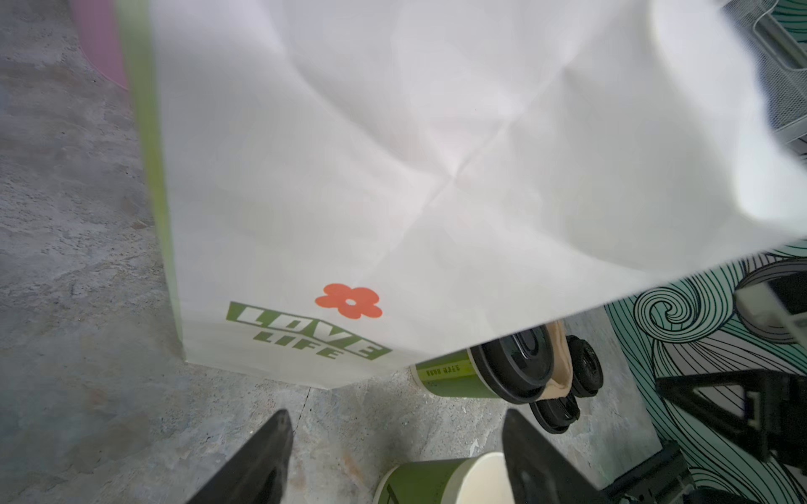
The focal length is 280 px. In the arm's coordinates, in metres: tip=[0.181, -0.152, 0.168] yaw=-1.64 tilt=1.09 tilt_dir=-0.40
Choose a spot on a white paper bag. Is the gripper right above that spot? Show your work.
White paper bag: pixel (427, 175)
Going straight down, the gripper lands at: (278, 431)
Error right in the picture ≈ -0.029 m (as if seen from straight overhead; perspective puts the point's pixel right of the landing spot)
Error up in the picture ≈ 0.039 m
Picture right, in the arm's axes = (cos(yaw), sin(yaw)) = (cos(-1.64), sin(-1.64)) = (-0.069, -0.998)
Picture up, in the arm's axes = (-sin(yaw), cos(yaw)) = (0.998, -0.069)
Move = error right × picture right + error up × picture up = -0.029 × (-0.069, -0.998) + 0.039 × (0.998, -0.069) = (0.041, 0.026) m
New position = tip + move = (0.181, -0.152) + (0.041, 0.026) = (0.222, -0.126) m
Length of the move = √(0.041² + 0.026²) = 0.049 m
Lined up (within 0.02 m)? 0.049 ≥ 0.02, so no
